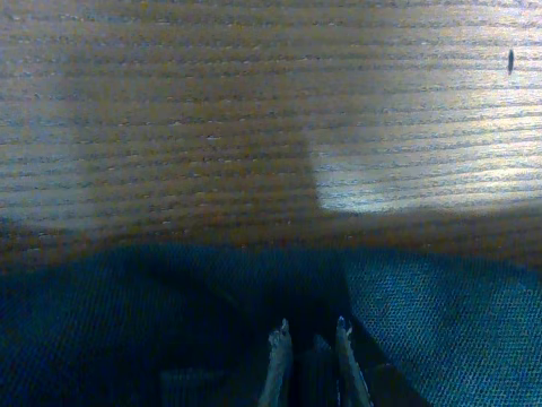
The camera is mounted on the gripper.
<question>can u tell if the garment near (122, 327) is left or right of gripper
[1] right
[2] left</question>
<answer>[2] left</answer>
